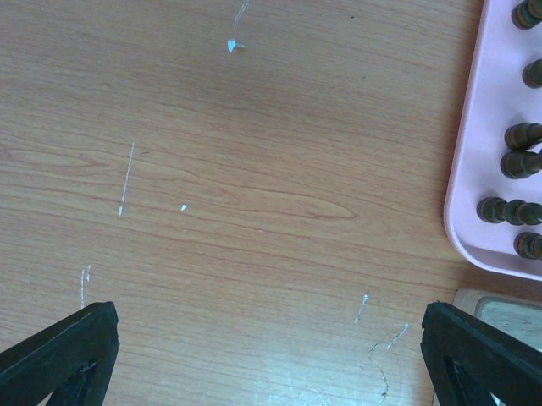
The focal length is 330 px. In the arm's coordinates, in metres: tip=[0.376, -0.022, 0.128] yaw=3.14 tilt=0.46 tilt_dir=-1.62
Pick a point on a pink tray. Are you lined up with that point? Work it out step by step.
Pink tray: pixel (500, 101)
Where the gripper would land: (266, 264)
Offset right in the picture ≈ 0.148 m
Offset up in the picture ≈ 0.101 m
Picture right, in the arm's axes = (cos(yaw), sin(yaw)) = (cos(3.14), sin(3.14)) = (-1.000, 0.002)
Picture up, in the arm's axes = (-sin(yaw), cos(yaw)) = (-0.002, -1.000)
Move = offset right × picture right + offset up × picture up = 0.148 × (-1.000, 0.002) + 0.101 × (-0.002, -1.000) = (-0.148, -0.101) m
Goal = tip + move = (0.376, -0.022) + (-0.148, -0.101) = (0.228, -0.123) m
Length of the move = √((-0.148)² + (-0.101)²) = 0.179 m
Lined up (within 0.02 m)? 0.179 ≥ 0.02, so no
